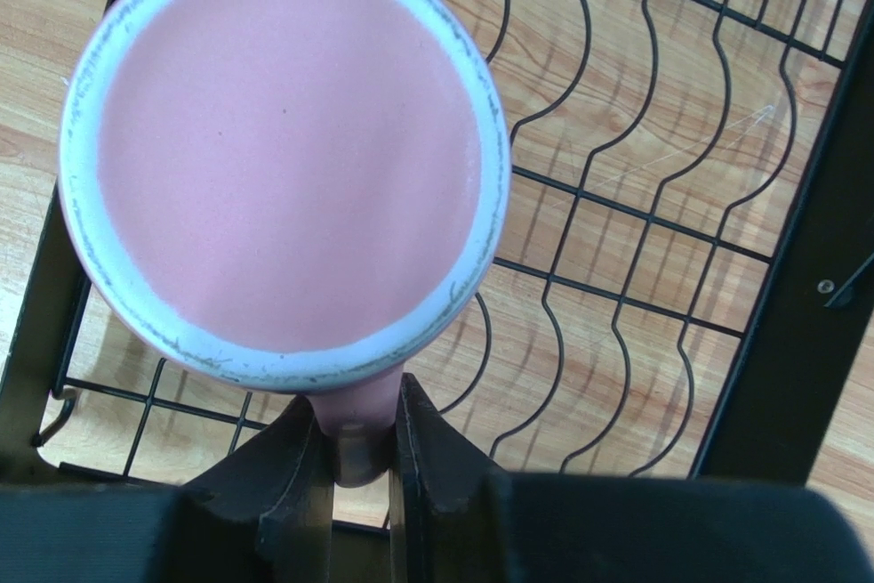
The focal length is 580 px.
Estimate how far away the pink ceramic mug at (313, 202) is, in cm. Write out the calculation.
Actual size: about 5.9 cm
Opposite edges: (73, 78), (476, 287)
Apparent size = sqrt((476 - 73)^2 + (287 - 78)^2) = 454 px
Depth = focal length * actual size / apparent size = 580 * 5.9 / 454 = 7.5 cm
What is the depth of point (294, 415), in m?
0.108
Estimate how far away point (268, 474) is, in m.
0.081
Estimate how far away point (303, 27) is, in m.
0.071
